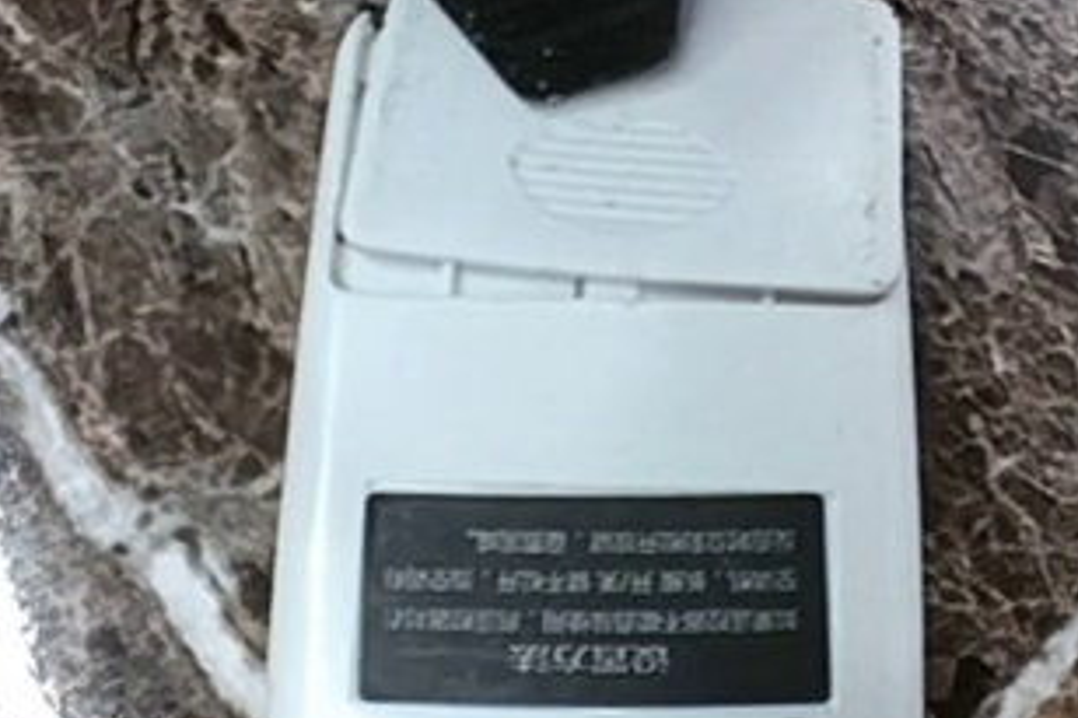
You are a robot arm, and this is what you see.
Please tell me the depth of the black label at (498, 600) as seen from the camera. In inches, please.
Around 3.6 inches.

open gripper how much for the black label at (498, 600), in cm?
Looks like 1.6 centimeters.

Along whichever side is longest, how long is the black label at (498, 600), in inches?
I'd put the black label at (498, 600) at 1.4 inches.

